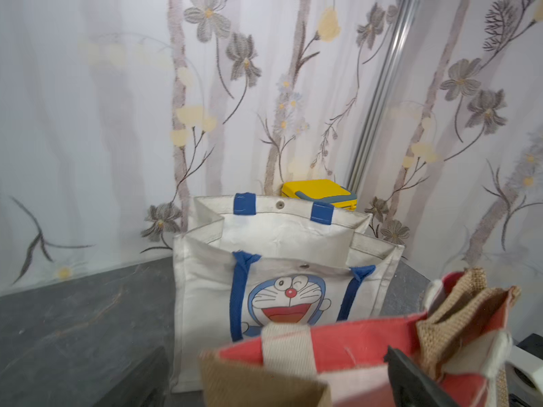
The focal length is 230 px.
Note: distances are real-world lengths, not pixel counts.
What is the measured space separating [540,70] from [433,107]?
19.2cm

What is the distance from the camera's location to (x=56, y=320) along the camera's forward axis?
14.45 inches

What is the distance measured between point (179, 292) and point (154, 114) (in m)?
0.335

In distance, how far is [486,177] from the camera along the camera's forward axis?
0.532 metres

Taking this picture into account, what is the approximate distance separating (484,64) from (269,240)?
0.620 meters

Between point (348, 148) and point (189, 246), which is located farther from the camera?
point (348, 148)

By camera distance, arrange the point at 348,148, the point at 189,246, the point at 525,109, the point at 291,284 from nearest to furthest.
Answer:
the point at 189,246, the point at 291,284, the point at 525,109, the point at 348,148

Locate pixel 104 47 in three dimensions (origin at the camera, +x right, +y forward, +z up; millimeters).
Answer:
(-271, 377, 238)

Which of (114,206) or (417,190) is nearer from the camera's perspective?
(114,206)

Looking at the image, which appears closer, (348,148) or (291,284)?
(291,284)

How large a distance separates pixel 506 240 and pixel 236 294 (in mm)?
643

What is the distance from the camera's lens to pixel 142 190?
0.501m

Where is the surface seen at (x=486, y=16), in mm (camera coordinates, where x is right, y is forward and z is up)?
(482, 490, 395)

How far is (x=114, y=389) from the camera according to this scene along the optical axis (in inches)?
2.67

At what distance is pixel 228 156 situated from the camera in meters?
0.564

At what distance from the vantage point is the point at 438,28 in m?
0.565

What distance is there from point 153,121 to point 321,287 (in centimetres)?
42.4

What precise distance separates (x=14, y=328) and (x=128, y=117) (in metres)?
0.351

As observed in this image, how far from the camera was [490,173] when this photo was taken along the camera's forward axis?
1.725ft

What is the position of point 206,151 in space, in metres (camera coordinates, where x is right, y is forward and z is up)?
(-0.150, 0.532, 0.114)

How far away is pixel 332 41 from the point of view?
1.811 ft

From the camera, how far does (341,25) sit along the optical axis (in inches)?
21.44

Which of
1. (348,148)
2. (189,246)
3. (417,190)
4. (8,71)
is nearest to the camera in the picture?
(189,246)
